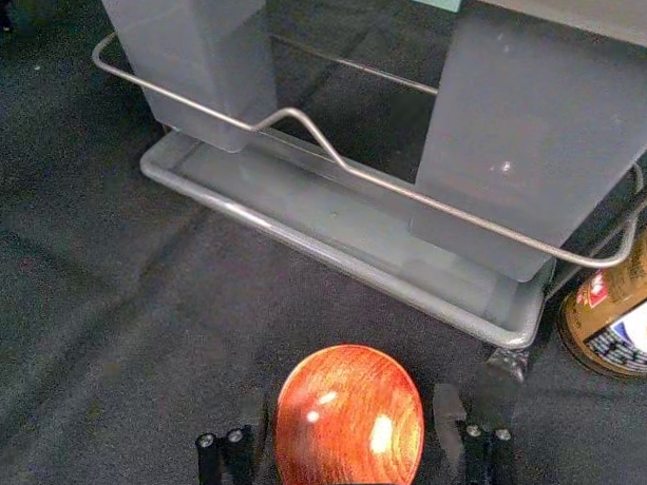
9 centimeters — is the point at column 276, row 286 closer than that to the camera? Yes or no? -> no
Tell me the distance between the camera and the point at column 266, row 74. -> 20.3 centimeters
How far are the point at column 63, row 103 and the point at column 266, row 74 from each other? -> 18.4 centimeters
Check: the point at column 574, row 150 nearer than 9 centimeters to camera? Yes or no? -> no
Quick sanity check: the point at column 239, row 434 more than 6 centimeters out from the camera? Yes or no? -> yes
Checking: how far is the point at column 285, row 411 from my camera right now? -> 17.0 centimeters
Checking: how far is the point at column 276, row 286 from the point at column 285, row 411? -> 6.9 centimeters
